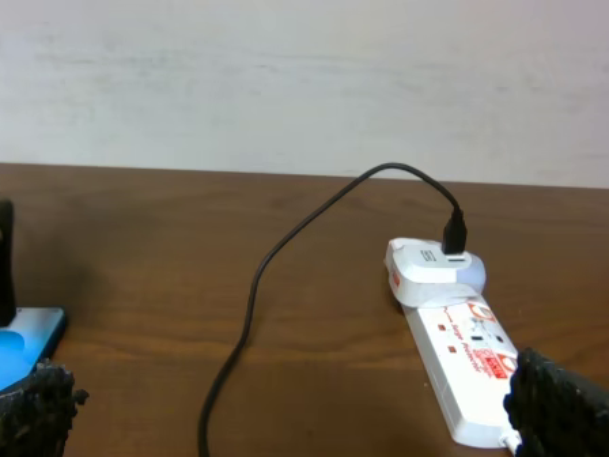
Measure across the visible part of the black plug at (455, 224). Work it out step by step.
Physical size ≈ 3.5 cm
Edges: (452, 254), (458, 208)
Size in the image = √((458 - 452)² + (254 - 208)²) = 46 px
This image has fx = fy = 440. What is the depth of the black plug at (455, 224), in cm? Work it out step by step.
Depth = focal length · physical size / size in the image = 440 · 3.5 / 46 = 33.5 cm
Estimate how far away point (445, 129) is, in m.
0.58
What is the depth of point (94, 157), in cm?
60.5
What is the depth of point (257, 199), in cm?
54.4
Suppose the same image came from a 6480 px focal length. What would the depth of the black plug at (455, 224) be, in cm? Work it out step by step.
Depth = focal length · physical size / size in the image = 6480 · 3.5 / 46 = 493.0 cm
